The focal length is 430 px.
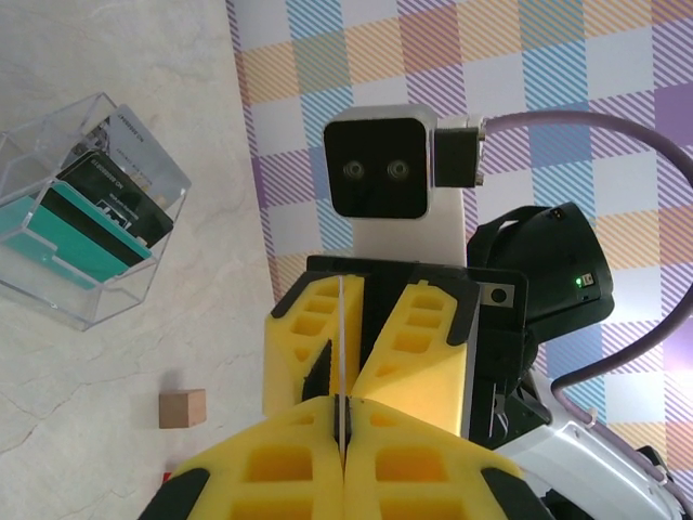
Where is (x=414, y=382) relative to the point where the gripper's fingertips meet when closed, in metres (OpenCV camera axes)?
(0.018, -0.003, 0.018)

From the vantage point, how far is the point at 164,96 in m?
0.441

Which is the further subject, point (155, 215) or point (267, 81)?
point (267, 81)

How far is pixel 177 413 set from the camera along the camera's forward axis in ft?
1.232

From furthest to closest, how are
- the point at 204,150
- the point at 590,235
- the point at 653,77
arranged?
the point at 653,77 → the point at 204,150 → the point at 590,235

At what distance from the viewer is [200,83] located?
524 millimetres

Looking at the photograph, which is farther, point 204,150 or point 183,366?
point 204,150

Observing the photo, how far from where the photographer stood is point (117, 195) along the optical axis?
277 millimetres

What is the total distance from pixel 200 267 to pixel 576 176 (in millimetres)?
559

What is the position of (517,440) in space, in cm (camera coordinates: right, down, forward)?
(12.3, 12.4, 29.3)

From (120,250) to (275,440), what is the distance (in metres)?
0.262

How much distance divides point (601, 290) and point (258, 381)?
471mm

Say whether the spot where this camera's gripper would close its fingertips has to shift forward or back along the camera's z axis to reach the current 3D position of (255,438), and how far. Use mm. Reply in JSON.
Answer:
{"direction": "back", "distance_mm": 22}

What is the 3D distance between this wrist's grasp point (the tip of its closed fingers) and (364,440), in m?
0.024

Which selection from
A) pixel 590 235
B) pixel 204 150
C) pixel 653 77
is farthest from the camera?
pixel 653 77

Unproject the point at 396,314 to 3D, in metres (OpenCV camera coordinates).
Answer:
(0.018, 0.017, 0.135)

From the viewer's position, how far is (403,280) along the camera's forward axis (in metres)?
0.174

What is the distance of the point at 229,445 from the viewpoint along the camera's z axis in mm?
68

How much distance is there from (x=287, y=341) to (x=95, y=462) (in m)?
0.266

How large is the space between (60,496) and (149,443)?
0.091 m

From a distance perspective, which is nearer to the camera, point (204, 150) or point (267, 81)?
point (204, 150)

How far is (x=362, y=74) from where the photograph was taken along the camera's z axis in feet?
2.246

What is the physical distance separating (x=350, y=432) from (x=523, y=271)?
18.6cm

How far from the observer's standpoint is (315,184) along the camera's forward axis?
72.8 cm

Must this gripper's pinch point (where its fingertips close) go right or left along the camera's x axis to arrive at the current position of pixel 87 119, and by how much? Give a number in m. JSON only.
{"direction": "left", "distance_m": 0.156}

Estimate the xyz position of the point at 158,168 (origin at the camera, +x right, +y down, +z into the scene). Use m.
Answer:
(-0.134, -0.068, 0.311)

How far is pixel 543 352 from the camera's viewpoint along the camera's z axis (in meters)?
0.687
